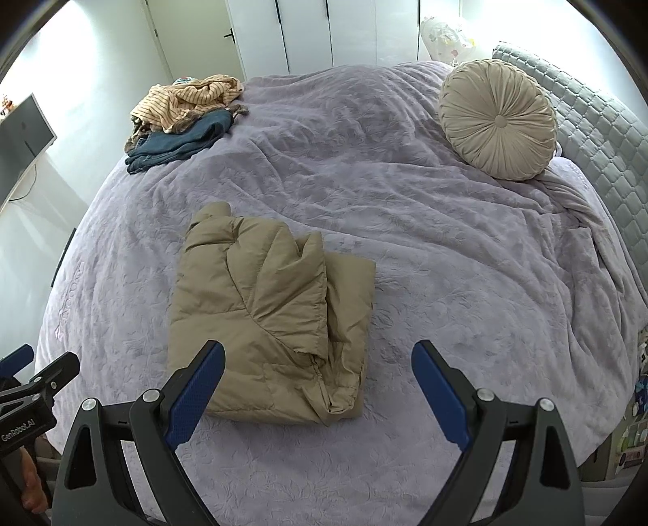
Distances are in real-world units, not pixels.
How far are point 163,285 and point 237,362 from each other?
0.23 metres

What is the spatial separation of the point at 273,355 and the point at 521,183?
72.4 cm

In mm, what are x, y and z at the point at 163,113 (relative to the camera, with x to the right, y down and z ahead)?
(-620, -653, 690)

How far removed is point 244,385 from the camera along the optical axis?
0.28 metres

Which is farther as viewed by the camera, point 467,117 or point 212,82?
point 212,82

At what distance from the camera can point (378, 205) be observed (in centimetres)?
47.3

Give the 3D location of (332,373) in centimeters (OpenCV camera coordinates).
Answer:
(1.8, 11.7, 28.0)

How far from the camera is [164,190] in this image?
0.49 meters

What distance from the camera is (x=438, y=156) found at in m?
0.52

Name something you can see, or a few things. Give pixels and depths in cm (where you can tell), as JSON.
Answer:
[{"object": "round beige cushion", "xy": [498, 119], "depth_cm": 40.7}, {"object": "grey quilted headboard", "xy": [599, 134]}]

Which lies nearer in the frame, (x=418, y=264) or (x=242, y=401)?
(x=242, y=401)

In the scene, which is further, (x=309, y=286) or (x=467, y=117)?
(x=467, y=117)

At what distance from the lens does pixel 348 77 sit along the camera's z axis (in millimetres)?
569

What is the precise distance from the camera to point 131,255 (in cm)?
42.5

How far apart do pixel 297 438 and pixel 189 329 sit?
21.9 cm

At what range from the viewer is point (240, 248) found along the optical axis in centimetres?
36.9

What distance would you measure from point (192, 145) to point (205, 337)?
2.233 feet

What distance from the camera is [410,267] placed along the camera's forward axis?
393mm
